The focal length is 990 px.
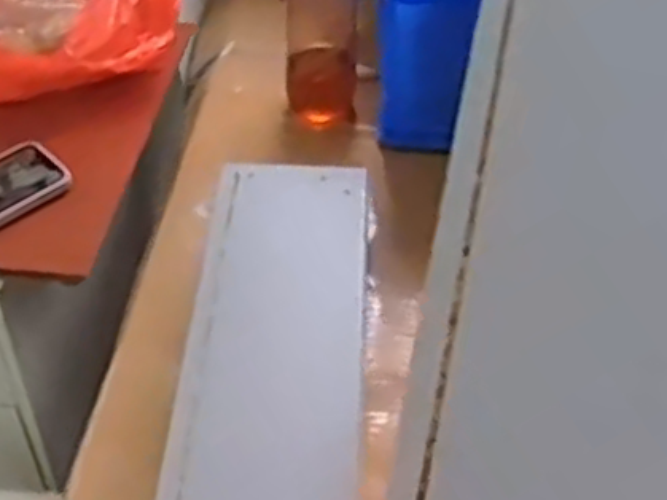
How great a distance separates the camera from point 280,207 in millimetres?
862

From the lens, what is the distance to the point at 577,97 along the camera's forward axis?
0.539 meters

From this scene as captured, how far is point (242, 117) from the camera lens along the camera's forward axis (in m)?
1.118

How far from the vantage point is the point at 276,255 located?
0.828 metres

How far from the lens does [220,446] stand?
686 mm

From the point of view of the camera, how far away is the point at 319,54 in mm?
1039

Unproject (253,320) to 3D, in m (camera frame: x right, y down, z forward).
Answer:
(-0.064, 0.053, 0.785)

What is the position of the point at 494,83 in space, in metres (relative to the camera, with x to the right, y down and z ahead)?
(0.082, -0.087, 0.511)

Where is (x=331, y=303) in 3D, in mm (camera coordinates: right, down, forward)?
(-3, 39, 783)

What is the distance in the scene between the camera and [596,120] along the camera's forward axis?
53.7 cm

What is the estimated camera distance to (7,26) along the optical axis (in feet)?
3.300

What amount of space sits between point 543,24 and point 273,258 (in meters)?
0.357

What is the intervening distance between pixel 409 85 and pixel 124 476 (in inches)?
18.03

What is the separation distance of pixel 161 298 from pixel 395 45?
0.328m

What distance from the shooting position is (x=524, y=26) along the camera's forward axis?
1.777 feet
